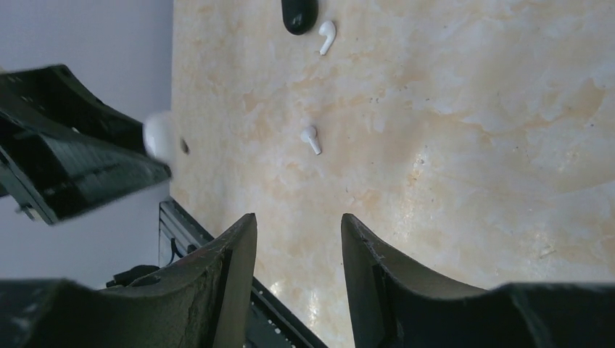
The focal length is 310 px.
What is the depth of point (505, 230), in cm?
20.2
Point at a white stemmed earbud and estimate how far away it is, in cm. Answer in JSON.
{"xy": [327, 27], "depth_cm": 29.6}
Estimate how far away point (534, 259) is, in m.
0.191
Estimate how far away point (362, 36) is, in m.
0.278
